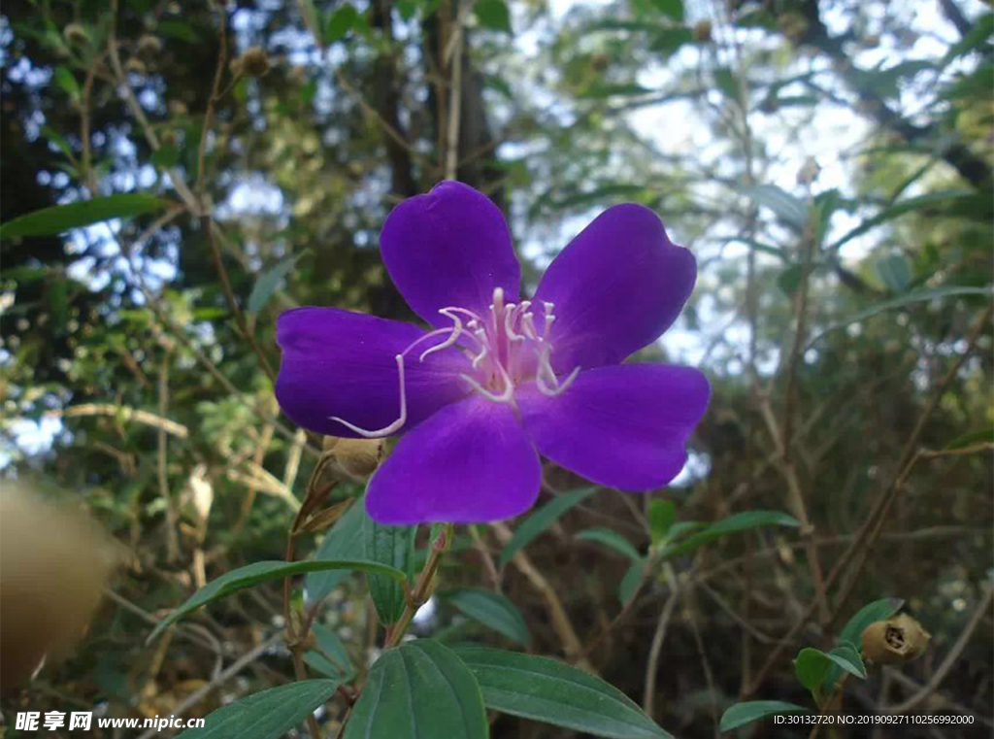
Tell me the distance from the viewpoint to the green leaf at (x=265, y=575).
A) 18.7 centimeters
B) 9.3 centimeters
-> A
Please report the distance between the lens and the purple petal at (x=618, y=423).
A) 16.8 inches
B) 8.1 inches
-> B
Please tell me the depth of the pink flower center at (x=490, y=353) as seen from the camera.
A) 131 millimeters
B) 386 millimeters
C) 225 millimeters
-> C
